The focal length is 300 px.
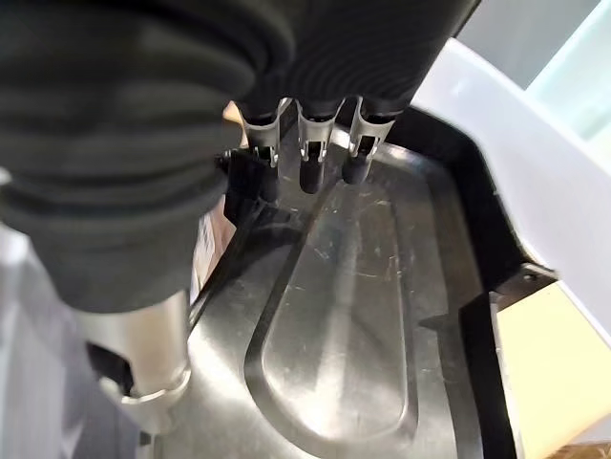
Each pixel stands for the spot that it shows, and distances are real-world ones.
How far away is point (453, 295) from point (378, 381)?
0.100m

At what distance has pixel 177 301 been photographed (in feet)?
0.230

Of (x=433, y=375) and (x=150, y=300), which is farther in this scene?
(x=433, y=375)

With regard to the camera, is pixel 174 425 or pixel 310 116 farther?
pixel 310 116

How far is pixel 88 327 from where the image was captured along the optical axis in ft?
0.217

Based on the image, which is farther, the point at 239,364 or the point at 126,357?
the point at 239,364

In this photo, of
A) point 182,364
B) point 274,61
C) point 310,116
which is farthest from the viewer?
point 310,116

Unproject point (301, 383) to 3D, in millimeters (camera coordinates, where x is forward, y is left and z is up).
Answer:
(149, -5, -69)

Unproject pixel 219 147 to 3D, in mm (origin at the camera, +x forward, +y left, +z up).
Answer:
(59, 14, 19)

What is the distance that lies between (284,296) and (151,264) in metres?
0.119

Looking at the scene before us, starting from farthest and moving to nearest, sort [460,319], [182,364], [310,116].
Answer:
[460,319] → [310,116] → [182,364]

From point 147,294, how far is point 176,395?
0.130 ft

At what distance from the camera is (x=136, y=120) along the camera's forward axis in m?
0.044

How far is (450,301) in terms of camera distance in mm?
217

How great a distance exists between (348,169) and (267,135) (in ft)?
0.157

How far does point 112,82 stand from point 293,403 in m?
0.142

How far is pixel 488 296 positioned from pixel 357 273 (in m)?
0.087

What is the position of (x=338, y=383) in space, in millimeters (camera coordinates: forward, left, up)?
(155, -24, -71)

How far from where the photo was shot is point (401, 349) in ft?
0.587

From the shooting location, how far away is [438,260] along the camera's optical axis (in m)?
0.244

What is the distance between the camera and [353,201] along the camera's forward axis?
0.258 meters

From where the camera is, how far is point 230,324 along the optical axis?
153 mm

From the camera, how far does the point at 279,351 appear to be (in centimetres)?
15.4
